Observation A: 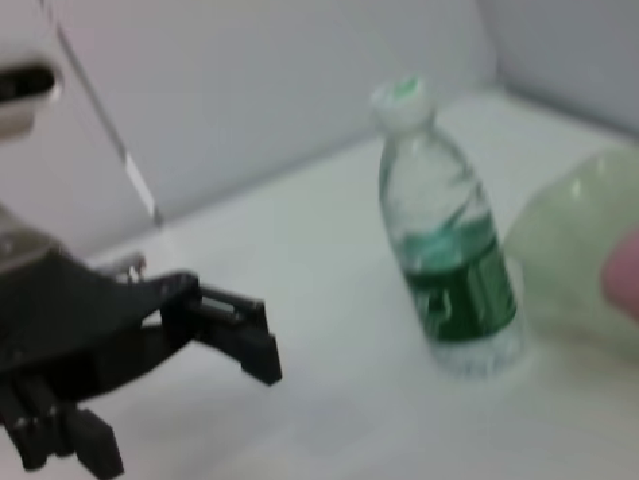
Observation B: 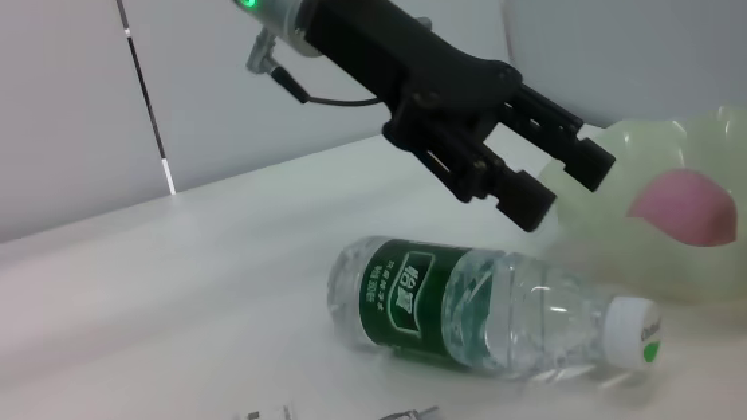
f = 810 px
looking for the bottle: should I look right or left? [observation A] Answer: right
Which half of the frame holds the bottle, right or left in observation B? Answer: right
